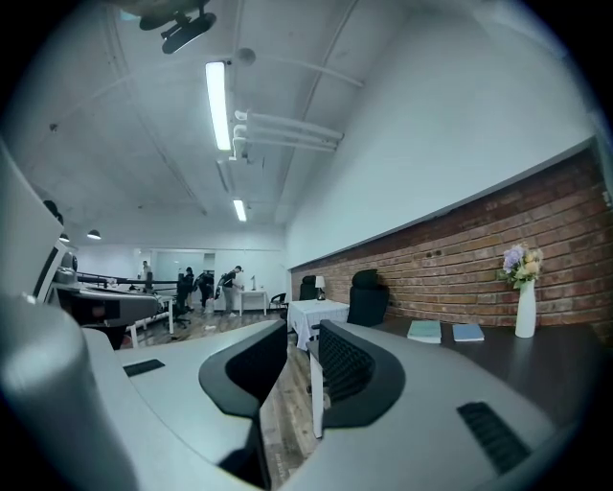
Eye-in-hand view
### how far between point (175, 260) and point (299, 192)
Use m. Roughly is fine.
Approx. 4.79 m.

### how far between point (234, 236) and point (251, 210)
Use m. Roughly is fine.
Approx. 1.17 m.

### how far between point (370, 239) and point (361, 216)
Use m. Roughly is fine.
Approx. 0.24 m.

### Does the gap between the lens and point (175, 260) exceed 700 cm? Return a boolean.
False

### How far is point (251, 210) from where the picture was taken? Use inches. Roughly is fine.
Approx. 163 in.

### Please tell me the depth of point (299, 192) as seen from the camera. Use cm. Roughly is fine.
Approx. 332 cm.

